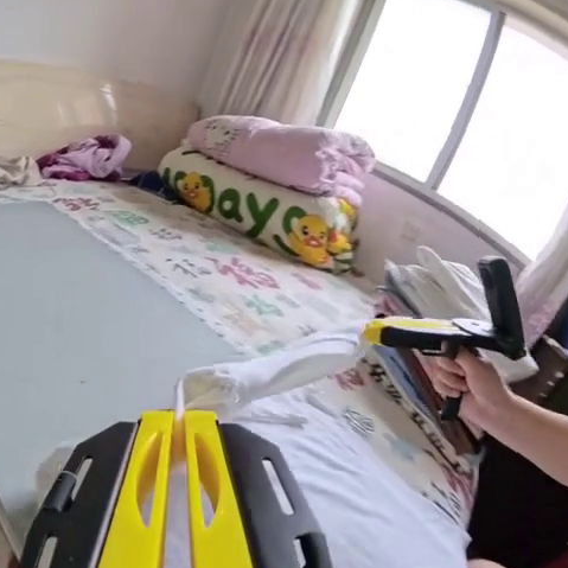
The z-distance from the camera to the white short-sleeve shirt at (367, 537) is 1.1ft.
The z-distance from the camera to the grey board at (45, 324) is 1.4ft.
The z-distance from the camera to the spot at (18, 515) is 0.6ft.
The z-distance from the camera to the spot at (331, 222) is 4.6ft.
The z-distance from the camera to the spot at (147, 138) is 6.7ft.
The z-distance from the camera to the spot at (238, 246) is 4.3ft.
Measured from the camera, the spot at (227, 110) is 6.9ft away.
